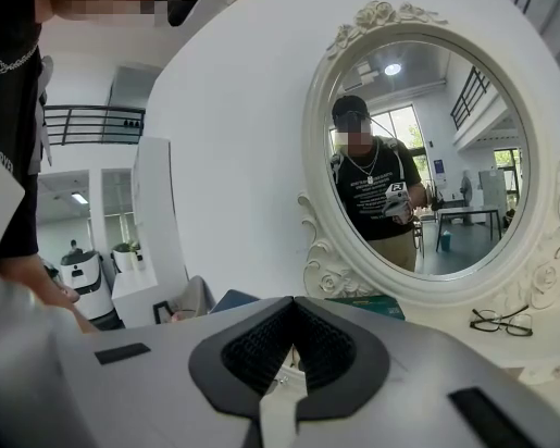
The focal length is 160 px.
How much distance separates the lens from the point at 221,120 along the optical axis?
25.30 inches

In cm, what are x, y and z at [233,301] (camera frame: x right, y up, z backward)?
(-23.0, -37.7, -75.6)

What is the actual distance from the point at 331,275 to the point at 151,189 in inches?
53.80

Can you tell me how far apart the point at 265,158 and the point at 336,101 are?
0.27 metres

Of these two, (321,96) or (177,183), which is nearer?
(321,96)

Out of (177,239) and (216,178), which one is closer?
(216,178)

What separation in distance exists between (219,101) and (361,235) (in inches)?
32.49

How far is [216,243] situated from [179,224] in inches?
22.49

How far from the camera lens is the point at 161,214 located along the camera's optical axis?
3.739 ft

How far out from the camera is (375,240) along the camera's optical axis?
32.8cm

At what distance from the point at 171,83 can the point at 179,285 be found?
193.9 centimetres

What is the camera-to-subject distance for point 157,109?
155.5 cm

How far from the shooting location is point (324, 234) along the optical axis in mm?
385

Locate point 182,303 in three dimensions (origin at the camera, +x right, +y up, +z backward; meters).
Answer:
(-0.736, -0.598, -1.088)

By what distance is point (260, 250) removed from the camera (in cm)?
59.7

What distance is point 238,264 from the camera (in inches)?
28.04

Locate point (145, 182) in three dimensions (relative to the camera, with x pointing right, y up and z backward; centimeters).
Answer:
(-102.7, 30.0, -104.7)

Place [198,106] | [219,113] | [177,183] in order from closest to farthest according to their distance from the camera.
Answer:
1. [219,113]
2. [198,106]
3. [177,183]

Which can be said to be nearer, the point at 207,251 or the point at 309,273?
the point at 309,273

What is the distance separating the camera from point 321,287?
1.332ft

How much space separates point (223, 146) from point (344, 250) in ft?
2.07

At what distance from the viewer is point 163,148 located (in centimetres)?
114.3

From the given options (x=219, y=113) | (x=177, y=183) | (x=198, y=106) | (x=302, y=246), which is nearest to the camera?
(x=302, y=246)
